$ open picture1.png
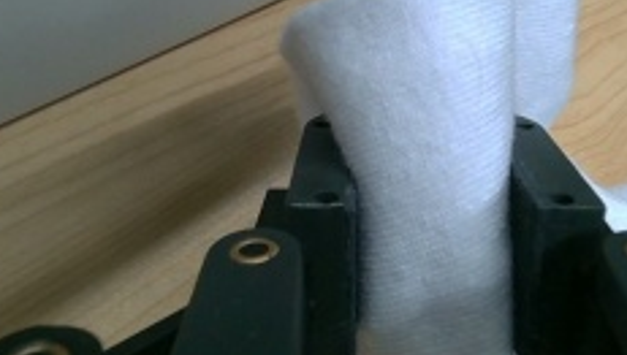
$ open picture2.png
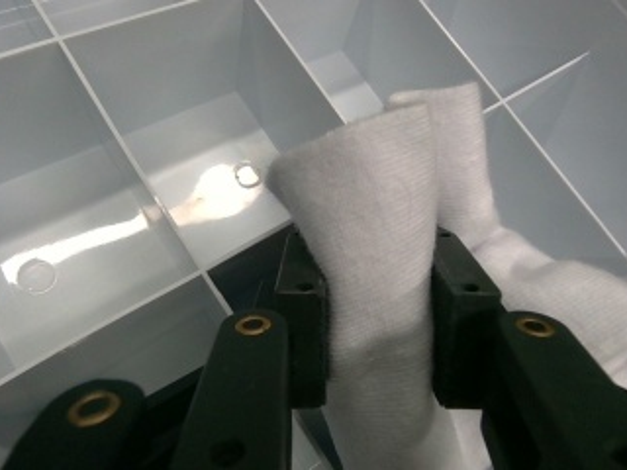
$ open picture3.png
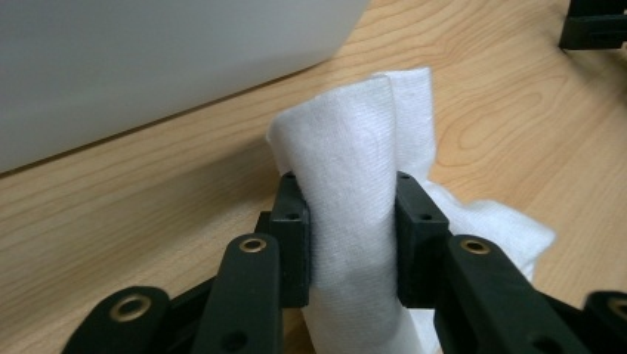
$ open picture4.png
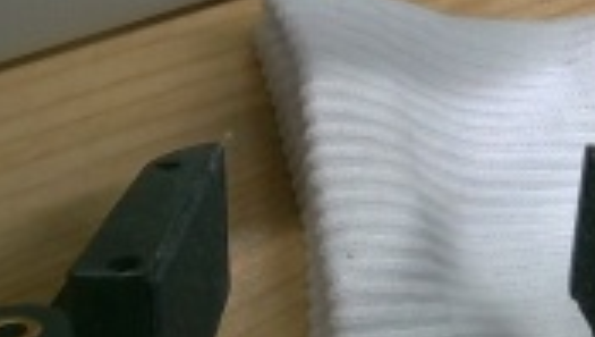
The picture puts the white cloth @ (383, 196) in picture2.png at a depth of eight centimetres.
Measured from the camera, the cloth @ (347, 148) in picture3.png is eight centimetres away.
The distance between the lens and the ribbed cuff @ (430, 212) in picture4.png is eighteen centimetres.
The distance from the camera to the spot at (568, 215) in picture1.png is seven centimetres.
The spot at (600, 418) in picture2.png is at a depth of five centimetres.
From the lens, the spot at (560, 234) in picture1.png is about seven centimetres away.
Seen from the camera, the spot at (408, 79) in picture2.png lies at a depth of twenty-eight centimetres.
